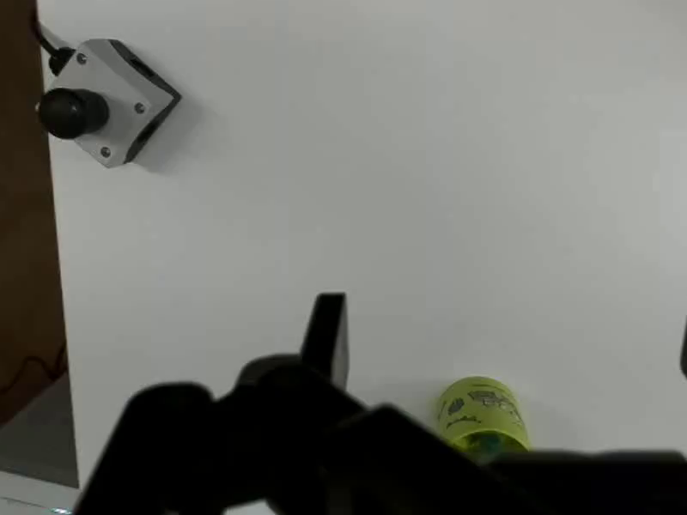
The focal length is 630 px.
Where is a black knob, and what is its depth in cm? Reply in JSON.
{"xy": [72, 112], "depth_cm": 48.1}
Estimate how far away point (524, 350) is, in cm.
61.2
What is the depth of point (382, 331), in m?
0.612
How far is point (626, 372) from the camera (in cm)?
61.5
